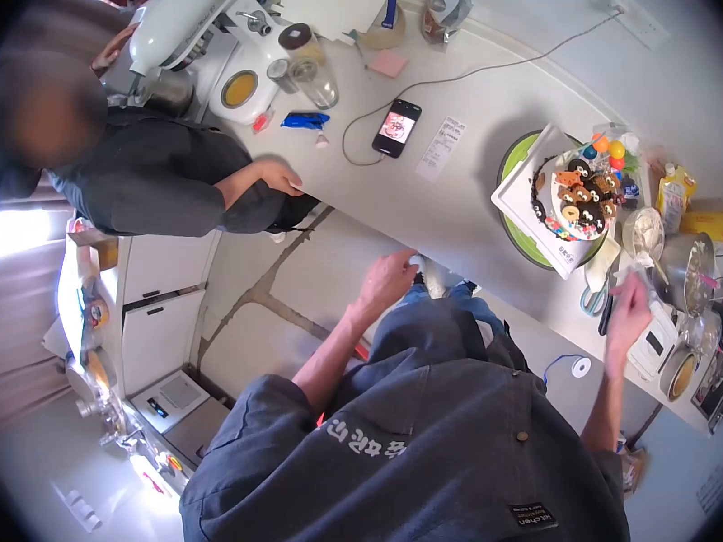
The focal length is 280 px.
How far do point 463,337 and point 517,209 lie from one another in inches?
10.10

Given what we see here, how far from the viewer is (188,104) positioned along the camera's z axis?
0.620 metres

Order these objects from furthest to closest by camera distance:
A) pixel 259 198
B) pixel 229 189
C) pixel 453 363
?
pixel 259 198, pixel 229 189, pixel 453 363

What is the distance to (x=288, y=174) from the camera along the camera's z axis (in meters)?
0.643

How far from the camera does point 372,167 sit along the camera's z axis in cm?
62.8

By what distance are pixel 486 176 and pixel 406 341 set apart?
42.3 cm

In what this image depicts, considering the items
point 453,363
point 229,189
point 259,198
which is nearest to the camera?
point 453,363

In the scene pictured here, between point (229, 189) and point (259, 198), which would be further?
point (259, 198)

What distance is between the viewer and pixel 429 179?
0.604 m

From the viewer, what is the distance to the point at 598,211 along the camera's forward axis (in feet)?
1.081

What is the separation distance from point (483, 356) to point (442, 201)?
36.3 cm

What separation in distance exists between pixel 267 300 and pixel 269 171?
1115 millimetres

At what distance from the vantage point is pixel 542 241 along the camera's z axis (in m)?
0.451

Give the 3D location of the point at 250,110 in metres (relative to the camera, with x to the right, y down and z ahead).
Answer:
(-0.309, -0.439, 0.627)

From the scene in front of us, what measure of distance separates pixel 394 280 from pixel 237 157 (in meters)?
0.524

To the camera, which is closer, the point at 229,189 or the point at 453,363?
the point at 453,363

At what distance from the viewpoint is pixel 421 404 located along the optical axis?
0.817ft

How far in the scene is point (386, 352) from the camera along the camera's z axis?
0.447 metres

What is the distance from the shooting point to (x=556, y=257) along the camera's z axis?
447mm

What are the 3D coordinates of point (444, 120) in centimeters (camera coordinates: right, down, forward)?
(19.8, -36.0, 57.4)

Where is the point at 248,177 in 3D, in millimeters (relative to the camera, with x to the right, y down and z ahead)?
(-271, -223, 602)

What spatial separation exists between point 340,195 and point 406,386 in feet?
1.632
